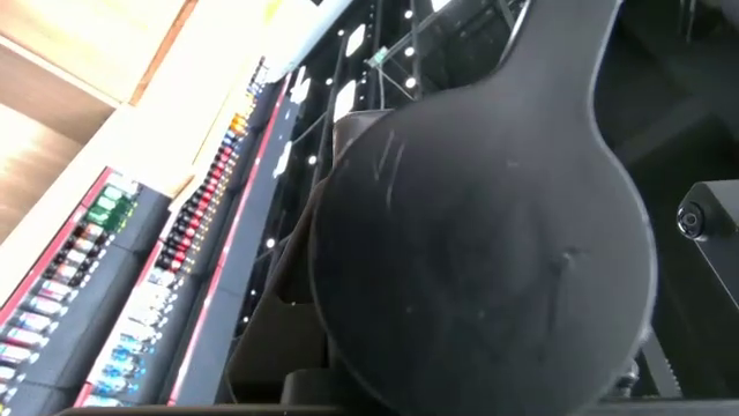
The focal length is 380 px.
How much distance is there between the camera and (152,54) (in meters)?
0.639

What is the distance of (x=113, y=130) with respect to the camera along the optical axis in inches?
26.16

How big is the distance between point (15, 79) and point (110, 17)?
0.246 m

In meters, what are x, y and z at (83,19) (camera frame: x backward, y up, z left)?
(-0.601, 0.302, 0.462)

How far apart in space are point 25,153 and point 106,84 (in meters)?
0.199

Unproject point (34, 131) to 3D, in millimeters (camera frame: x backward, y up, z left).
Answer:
(-714, 144, 646)

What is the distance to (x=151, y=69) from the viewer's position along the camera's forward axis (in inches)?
25.97

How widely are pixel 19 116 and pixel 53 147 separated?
74mm

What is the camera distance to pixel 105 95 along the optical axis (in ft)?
2.271

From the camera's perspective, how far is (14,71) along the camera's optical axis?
2.169ft

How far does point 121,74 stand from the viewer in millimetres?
667

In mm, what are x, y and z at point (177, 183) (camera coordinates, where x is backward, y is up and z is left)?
(-874, 54, 449)

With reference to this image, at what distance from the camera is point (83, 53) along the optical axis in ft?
2.105

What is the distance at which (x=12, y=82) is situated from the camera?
2.225ft

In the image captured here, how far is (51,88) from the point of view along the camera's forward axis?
685 millimetres
